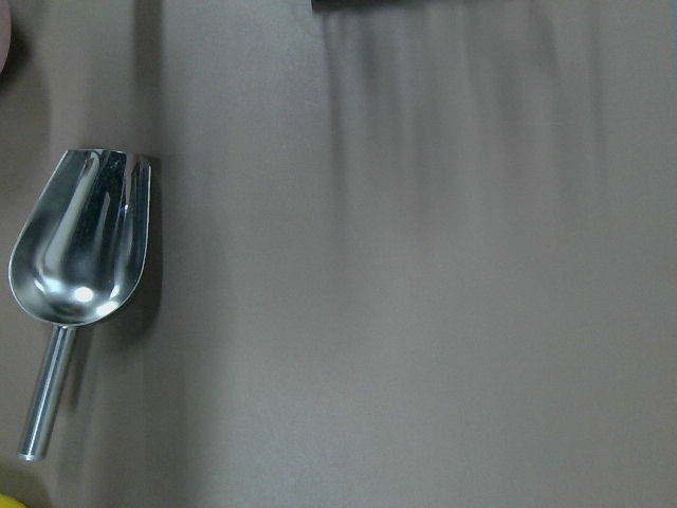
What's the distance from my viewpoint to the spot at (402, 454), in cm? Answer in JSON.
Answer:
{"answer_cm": 40.5}
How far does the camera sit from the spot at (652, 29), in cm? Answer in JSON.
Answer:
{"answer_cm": 43.6}
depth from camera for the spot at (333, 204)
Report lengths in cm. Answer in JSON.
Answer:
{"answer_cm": 41.5}
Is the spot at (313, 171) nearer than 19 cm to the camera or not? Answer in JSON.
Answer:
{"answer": false}
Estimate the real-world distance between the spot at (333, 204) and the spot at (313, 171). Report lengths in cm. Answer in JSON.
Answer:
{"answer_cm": 3.3}
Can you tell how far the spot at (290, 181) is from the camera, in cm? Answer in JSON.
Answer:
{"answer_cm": 41.4}
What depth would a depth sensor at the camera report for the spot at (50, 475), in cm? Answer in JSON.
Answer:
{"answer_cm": 39.2}
